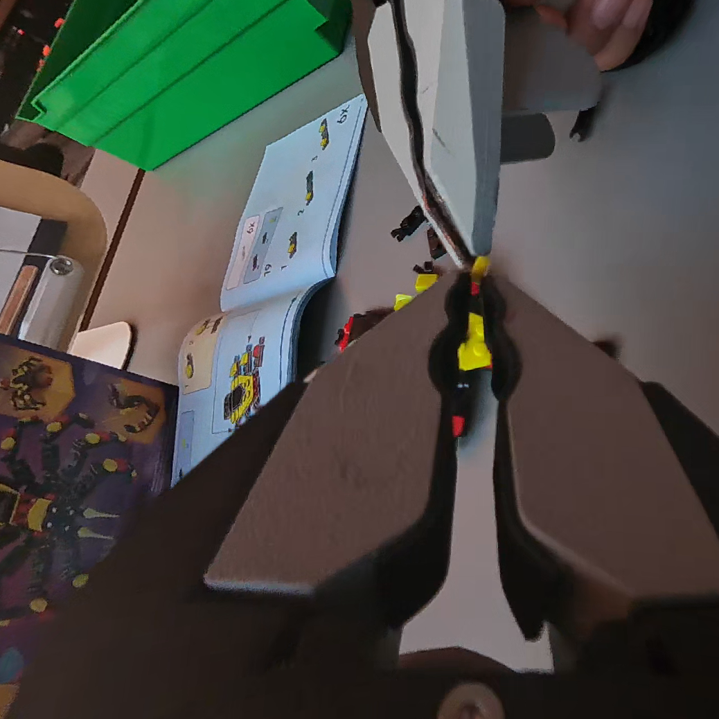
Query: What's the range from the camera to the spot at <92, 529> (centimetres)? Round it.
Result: About 31 centimetres
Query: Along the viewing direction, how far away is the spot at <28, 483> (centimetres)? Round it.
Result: About 30 centimetres
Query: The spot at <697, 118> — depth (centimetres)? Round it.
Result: About 18 centimetres
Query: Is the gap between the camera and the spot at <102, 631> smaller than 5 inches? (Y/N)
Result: Y
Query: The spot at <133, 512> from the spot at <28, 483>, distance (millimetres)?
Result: About 50 millimetres
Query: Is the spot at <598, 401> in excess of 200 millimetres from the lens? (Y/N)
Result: N
